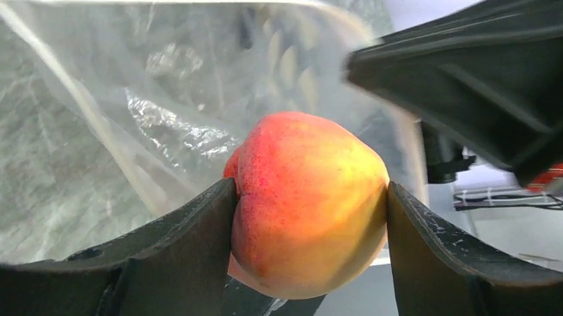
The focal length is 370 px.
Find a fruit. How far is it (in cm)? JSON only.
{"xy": [309, 212], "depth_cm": 12.4}
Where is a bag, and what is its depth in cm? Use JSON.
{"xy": [180, 83], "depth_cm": 33.1}
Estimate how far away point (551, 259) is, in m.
0.83
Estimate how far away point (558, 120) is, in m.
0.14
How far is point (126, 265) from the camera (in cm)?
6.6
